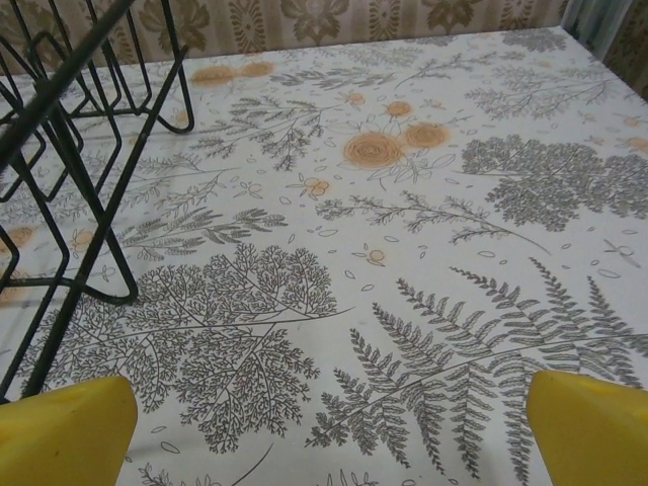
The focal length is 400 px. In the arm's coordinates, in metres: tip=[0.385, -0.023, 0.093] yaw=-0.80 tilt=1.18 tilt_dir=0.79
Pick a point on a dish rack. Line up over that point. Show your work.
Dish rack: at (42, 120)
Going straight down, the gripper lands at: (343, 471)
Error right in the image ~ -0.077 m
Error up in the image ~ 0.062 m
Image right, in the arm's axes = (cos(yaw), sin(yaw)) = (cos(-0.80), sin(-0.80)) = (0.697, -0.717)
Image up, in the arm's axes = (-sin(yaw), cos(yaw)) = (0.717, 0.697)
Move = error right * image right + error up * image up = -0.077 * (0.697, -0.717) + 0.062 * (0.717, 0.697) = (-0.009, 0.098) m
New position = tip + move = (0.385, -0.023) + (-0.009, 0.098) = (0.376, 0.075) m
Length of the move = sqrt((-0.009)**2 + 0.098**2) = 0.098 m
Lined up before the move (within 0.02 m)? 0.098 >= 0.02, so no
